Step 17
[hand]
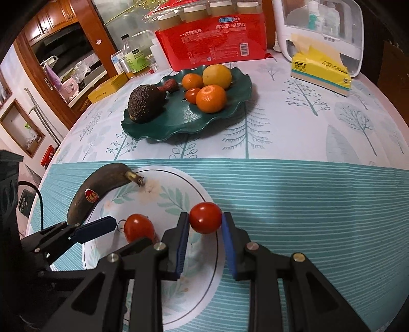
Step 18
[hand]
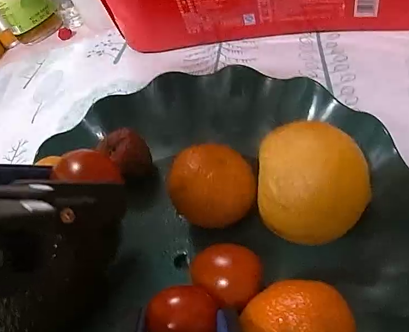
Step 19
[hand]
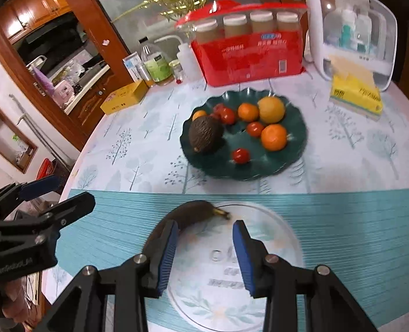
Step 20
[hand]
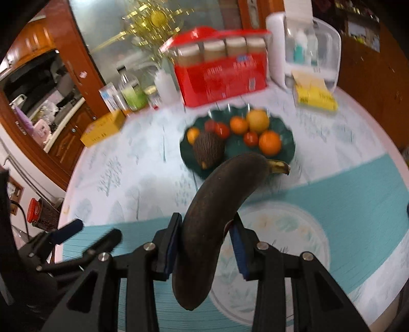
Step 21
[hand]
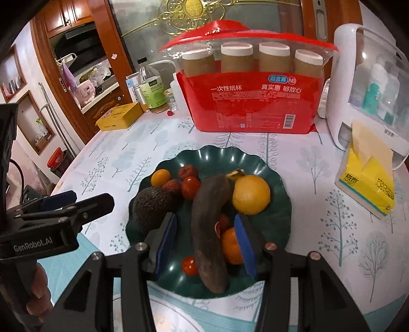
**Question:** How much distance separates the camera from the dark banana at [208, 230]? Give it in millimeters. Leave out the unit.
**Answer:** 154

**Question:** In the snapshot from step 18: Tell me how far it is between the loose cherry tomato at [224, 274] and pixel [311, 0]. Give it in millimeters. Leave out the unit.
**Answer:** 222

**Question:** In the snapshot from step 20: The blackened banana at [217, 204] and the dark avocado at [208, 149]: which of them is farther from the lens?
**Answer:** dark avocado

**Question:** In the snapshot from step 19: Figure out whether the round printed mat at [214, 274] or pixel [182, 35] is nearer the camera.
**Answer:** round printed mat at [214, 274]

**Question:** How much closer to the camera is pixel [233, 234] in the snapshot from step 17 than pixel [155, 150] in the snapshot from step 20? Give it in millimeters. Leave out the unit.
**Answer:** 284

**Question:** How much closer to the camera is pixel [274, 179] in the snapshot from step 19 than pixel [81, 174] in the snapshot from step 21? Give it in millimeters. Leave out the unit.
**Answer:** 98

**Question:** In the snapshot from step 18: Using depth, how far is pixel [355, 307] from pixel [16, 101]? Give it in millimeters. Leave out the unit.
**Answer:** 351

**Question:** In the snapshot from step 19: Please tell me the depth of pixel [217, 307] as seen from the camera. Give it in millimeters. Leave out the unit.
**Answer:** 183

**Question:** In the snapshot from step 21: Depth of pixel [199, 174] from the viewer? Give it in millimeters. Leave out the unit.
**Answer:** 268

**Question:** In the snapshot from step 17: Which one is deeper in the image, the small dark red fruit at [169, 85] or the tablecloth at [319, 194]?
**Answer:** small dark red fruit

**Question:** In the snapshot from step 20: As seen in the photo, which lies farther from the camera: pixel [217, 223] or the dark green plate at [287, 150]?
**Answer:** dark green plate at [287, 150]

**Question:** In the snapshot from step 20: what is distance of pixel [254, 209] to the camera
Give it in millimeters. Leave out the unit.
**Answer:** 243

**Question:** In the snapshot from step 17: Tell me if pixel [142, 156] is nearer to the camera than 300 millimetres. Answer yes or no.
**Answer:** yes

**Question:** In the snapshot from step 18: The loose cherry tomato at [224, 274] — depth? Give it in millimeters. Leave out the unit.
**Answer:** 126

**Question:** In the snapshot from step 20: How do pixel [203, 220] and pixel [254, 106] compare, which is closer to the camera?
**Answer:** pixel [203, 220]

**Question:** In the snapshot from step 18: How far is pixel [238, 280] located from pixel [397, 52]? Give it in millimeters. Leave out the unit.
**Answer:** 232

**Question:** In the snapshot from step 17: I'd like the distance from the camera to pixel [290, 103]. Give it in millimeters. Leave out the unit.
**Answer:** 205

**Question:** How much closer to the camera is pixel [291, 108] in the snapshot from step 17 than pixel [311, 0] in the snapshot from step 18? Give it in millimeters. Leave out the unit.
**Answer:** 39

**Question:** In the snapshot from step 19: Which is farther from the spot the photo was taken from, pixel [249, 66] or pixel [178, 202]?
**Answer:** pixel [249, 66]

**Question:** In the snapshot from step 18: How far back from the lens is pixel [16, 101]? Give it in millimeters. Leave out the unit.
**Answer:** 316

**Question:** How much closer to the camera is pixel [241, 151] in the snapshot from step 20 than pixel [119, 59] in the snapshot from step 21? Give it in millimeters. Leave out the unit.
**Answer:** 106

